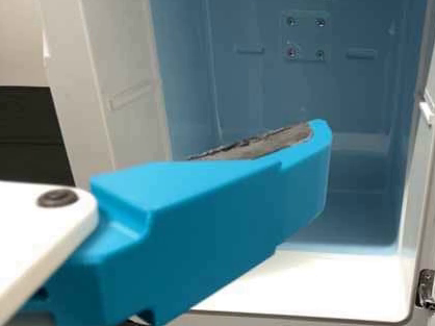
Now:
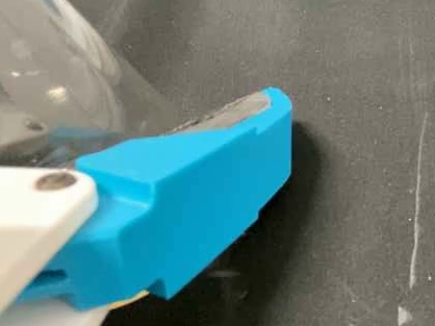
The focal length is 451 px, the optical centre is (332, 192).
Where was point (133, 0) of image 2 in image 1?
out of view
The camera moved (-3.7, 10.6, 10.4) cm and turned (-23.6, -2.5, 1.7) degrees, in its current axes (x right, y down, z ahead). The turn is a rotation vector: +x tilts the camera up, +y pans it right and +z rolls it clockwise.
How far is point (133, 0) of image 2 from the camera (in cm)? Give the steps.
Match in image 1: out of view, so can't triangulate
Depth by eye ≈ 25.3 cm
